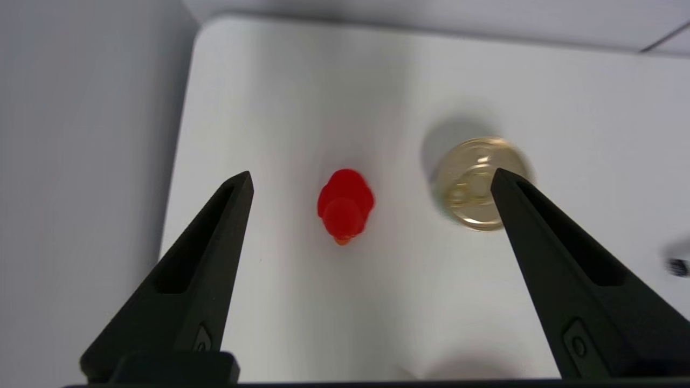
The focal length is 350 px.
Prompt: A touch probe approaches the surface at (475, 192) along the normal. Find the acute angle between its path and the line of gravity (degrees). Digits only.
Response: 6

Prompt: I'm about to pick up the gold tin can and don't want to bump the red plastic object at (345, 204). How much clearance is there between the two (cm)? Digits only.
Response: 4.6

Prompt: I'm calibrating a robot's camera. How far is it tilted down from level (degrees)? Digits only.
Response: 82

